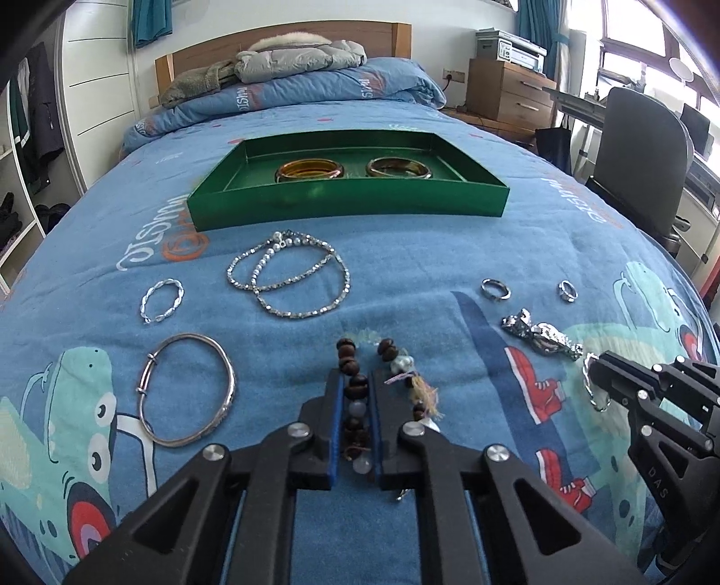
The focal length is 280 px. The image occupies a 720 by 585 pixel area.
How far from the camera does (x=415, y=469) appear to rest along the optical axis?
6.4 centimetres

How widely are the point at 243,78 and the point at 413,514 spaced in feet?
4.581

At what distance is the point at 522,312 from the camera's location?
5.78 inches

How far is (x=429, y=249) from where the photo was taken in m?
0.198

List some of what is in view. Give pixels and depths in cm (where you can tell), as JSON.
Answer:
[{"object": "bead bracelet", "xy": [360, 396]}, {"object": "bedspread", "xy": [405, 279], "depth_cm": 17.6}]

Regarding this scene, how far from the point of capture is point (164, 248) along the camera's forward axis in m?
0.207

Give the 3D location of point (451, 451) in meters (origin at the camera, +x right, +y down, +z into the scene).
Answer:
(0.026, 0.041, 0.065)

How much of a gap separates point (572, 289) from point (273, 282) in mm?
231

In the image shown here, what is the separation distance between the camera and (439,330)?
0.492ft

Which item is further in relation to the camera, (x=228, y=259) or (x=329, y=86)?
(x=329, y=86)

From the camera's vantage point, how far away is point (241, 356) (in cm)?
14.2

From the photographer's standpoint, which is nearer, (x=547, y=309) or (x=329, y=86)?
(x=547, y=309)

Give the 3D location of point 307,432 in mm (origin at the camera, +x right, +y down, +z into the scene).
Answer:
(-14, 38, 74)

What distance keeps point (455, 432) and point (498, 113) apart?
1.838 metres

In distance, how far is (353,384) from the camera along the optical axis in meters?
0.114

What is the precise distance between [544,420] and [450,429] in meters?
0.057

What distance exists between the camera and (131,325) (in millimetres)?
153

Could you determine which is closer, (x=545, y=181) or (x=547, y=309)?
(x=547, y=309)
